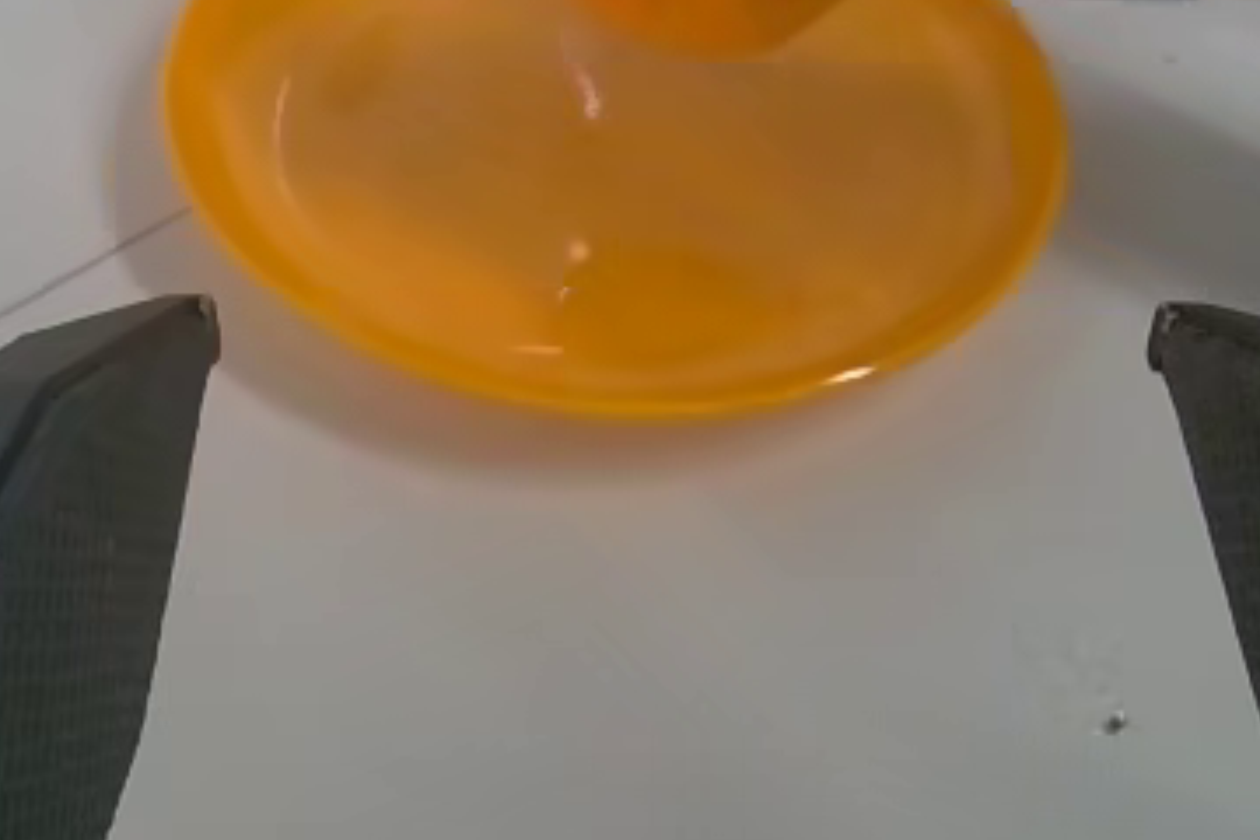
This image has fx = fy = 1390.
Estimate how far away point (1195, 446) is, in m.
0.097
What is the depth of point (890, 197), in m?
0.287
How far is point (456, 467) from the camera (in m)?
0.240
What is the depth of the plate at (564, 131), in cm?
28.3
